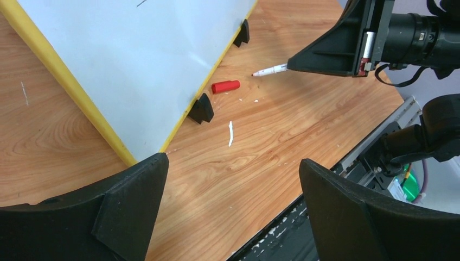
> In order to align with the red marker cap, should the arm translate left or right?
Left.
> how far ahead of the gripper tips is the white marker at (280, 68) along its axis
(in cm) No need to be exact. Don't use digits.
Nineteen centimetres.
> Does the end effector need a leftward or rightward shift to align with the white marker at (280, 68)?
Right.
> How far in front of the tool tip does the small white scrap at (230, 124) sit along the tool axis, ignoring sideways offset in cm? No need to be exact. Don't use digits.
Eleven centimetres.
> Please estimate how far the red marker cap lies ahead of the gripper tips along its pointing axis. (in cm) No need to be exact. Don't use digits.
Fifteen centimetres.
